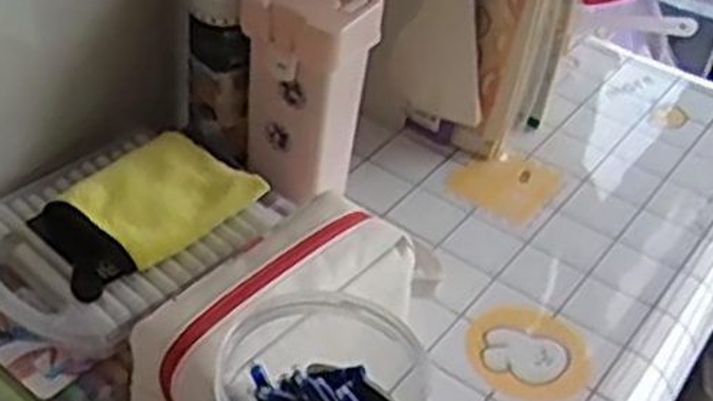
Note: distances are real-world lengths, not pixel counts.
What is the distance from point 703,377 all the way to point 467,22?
0.366 meters

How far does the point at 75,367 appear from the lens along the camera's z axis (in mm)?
571

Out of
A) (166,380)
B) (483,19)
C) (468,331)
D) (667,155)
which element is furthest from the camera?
(667,155)

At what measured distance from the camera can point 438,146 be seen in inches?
33.23

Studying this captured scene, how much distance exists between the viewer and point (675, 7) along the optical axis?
1542 mm

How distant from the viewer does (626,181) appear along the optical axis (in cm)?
84.6

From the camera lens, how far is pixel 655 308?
2.385 ft

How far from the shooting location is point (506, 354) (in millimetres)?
669

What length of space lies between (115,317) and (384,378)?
16.7 centimetres

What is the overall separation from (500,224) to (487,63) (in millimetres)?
128

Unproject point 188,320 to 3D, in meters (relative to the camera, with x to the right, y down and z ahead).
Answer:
(-0.095, 0.067, 0.546)

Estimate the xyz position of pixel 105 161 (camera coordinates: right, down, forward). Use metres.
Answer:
(-0.181, -0.028, 0.692)

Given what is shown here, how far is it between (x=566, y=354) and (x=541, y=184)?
0.603ft

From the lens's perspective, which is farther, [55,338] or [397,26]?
[397,26]

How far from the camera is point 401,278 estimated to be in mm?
629

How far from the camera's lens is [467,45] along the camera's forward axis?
77.8cm

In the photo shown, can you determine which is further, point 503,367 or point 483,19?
point 483,19

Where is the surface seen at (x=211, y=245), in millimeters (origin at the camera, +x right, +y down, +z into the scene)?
(-96, 30, 642)

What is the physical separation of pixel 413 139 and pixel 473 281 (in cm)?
17.5

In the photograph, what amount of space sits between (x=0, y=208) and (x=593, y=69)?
57.4 centimetres

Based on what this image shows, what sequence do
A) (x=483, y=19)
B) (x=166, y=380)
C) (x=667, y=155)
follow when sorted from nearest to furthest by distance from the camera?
(x=166, y=380), (x=483, y=19), (x=667, y=155)

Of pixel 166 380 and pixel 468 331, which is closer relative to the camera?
pixel 166 380

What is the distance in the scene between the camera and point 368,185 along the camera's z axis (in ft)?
2.577
